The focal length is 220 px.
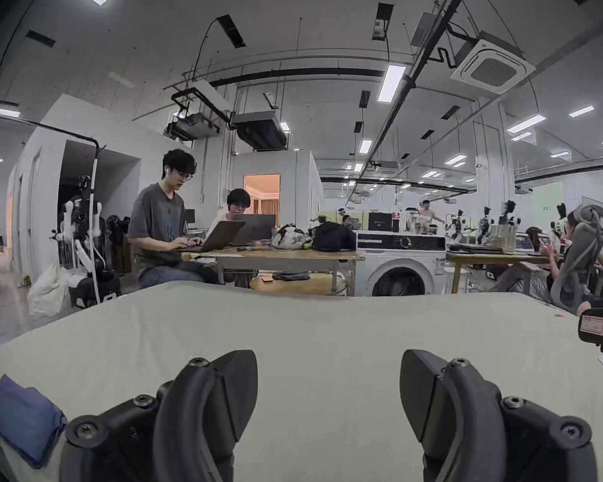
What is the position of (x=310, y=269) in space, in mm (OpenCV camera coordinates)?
(52, 169, 1308)

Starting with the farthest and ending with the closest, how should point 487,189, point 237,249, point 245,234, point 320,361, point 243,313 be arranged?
point 487,189 > point 245,234 > point 237,249 > point 243,313 > point 320,361

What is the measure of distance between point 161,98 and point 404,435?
710.6 cm

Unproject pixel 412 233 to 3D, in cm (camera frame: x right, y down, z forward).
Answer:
(66.1, -5.0, 120.1)

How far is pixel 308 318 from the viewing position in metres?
0.721

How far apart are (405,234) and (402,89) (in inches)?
152.27

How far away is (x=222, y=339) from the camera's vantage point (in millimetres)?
530

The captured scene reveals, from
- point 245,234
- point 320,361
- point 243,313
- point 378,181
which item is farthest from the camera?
point 378,181

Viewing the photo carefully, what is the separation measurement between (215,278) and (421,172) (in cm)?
869.8

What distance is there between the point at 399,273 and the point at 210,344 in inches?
44.02

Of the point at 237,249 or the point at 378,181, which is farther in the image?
the point at 378,181

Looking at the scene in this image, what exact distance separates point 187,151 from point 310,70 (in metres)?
3.966

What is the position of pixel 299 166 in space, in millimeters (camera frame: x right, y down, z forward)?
(-95, -2160, 6169)

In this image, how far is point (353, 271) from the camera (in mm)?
1274

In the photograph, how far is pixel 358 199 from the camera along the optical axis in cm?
806.8

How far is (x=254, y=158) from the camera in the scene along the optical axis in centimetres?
622.6

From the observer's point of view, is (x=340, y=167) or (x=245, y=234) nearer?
(x=245, y=234)

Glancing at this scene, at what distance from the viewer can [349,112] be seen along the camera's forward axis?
6.954 metres

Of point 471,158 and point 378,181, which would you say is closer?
point 471,158

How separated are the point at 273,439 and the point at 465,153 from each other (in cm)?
852.2

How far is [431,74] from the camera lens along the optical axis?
3.953 meters

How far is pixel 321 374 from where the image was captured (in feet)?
1.309

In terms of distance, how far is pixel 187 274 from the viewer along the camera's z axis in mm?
1227
